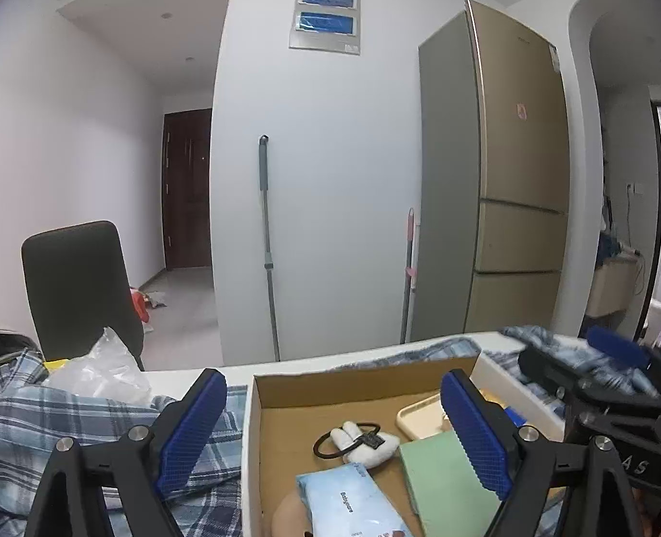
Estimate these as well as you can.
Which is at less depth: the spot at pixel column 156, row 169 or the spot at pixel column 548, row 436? Between the spot at pixel column 156, row 169 and the spot at pixel column 548, row 436, the lens is nearest to the spot at pixel column 548, row 436.
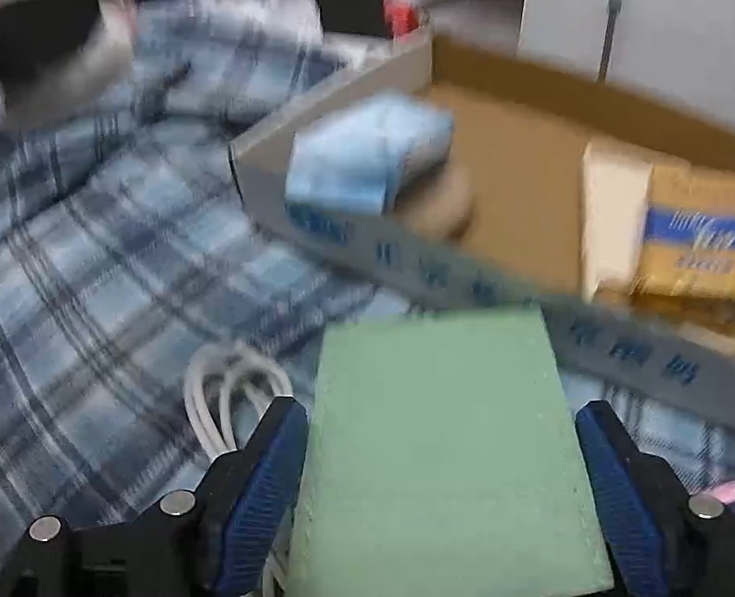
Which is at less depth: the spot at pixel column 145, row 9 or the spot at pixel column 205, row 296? Between the spot at pixel column 145, row 9 and the spot at pixel column 205, row 296, the lens is nearest to the spot at pixel column 205, row 296.
